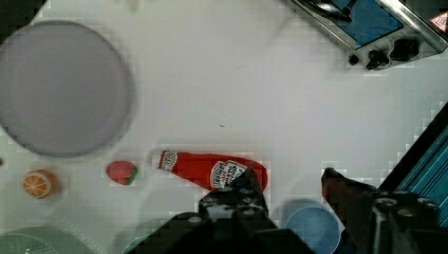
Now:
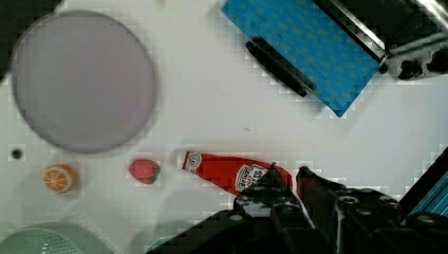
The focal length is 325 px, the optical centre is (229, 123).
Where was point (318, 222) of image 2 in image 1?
on the gripper
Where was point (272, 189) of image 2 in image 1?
on the gripper
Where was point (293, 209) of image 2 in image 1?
on the gripper
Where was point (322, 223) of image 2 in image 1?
on the gripper
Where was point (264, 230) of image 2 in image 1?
on the gripper
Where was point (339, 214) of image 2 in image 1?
on the gripper
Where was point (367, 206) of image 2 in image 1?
on the gripper
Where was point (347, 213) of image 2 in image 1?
on the gripper
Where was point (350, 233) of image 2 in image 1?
on the gripper
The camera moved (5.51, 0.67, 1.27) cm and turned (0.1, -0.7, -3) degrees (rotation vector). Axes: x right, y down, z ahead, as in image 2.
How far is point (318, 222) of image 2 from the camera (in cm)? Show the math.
Match in image 1: it moves with the camera, so can't triangulate
Depth ≈ 12.8 cm
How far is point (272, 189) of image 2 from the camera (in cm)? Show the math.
Match in image 1: it moves with the camera, so can't triangulate
Depth ≈ 13.5 cm
